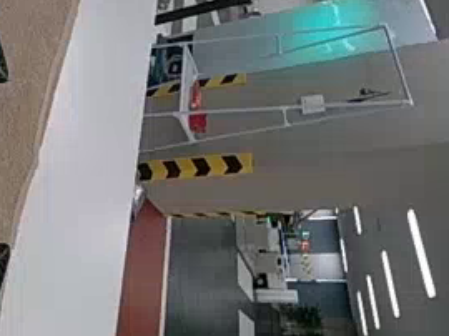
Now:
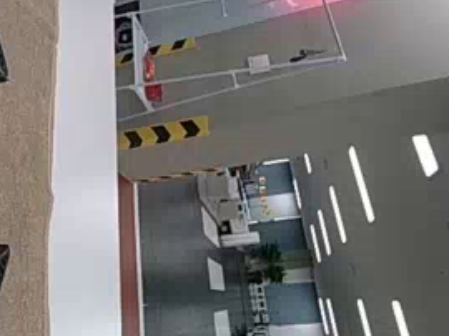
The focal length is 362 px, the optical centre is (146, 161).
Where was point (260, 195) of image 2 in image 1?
[302, 251]
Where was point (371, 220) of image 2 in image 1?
[432, 296]
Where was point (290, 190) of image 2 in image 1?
[336, 250]
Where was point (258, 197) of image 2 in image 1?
[300, 253]
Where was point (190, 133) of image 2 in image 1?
[231, 169]
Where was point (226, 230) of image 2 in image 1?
[263, 284]
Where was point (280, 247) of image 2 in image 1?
[321, 311]
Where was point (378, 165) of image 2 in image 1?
[442, 233]
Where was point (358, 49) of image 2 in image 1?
[427, 95]
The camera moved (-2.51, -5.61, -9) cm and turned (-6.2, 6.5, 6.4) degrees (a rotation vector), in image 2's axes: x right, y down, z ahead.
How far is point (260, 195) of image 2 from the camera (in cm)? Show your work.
Same point in image 1: (302, 251)
Lens distortion: small
With the camera's turn undone = (302, 251) rotated by (6.2, -6.5, -6.4) degrees = (259, 193)
Parallax in y = 193 − 195 = -2 px, too small to triangulate
Depth ≈ 1395.0 cm
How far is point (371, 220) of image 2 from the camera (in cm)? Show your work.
Same point in image 1: (432, 296)
Lens distortion: small
With the camera's turn undone = (432, 296) rotated by (6.2, -6.5, -6.4) degrees = (373, 218)
Parallax in x = 373 − 371 = 2 px, too small to triangulate
Depth ≈ 569.1 cm
